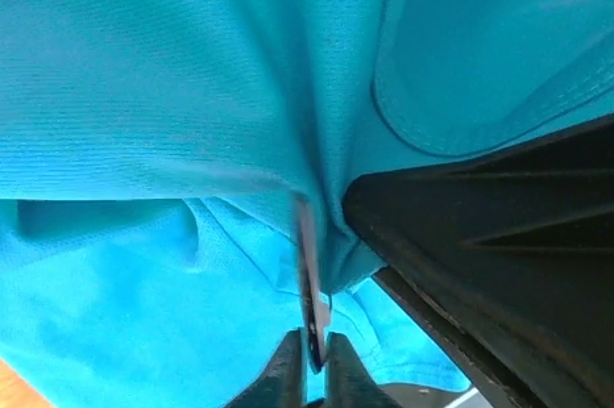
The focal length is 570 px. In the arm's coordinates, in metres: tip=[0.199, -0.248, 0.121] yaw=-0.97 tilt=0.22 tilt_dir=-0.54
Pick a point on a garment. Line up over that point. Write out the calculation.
Garment: pixel (87, 105)
Going straight down, the gripper lands at: (263, 124)
Error right in the picture: about -0.045 m
Error up in the picture: about 0.056 m
Picture right, in the arm's axes = (cos(yaw), sin(yaw)) = (cos(-0.97), sin(-0.97)) = (0.565, -0.825)
Picture up, in the arm's axes = (-sin(yaw), cos(yaw)) = (0.825, 0.565)
Move = error right * picture right + error up * picture up = -0.045 * (0.565, -0.825) + 0.056 * (0.825, 0.565) = (0.021, 0.069) m
New position = tip + move = (0.199, -0.248) + (0.021, 0.069) = (0.220, -0.179) m
Length of the move = sqrt(0.021^2 + 0.069^2) = 0.072 m
Lined up already (within 0.02 m)? 0.072 >= 0.02, so no
